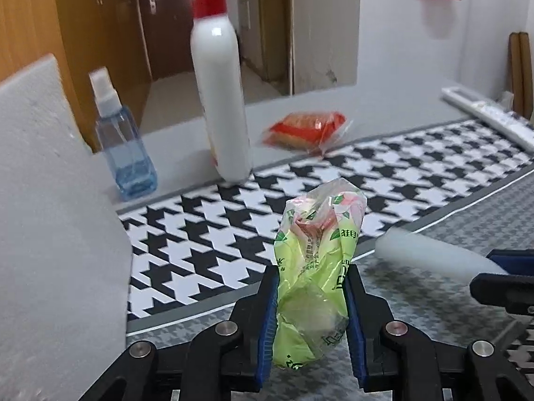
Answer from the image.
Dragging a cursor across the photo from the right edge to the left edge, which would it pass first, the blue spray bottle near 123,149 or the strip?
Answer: The strip
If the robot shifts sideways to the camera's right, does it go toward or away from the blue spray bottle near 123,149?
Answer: Away from
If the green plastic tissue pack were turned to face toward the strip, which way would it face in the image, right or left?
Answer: Right
